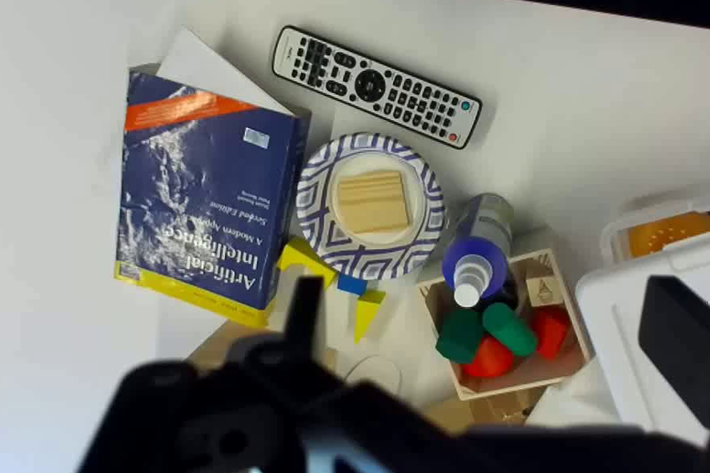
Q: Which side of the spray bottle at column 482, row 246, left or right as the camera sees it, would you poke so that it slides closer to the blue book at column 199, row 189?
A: Right.
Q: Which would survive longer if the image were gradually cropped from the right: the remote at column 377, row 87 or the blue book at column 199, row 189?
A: The blue book.
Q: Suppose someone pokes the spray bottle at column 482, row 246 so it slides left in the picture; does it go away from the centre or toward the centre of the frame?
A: Toward the centre.
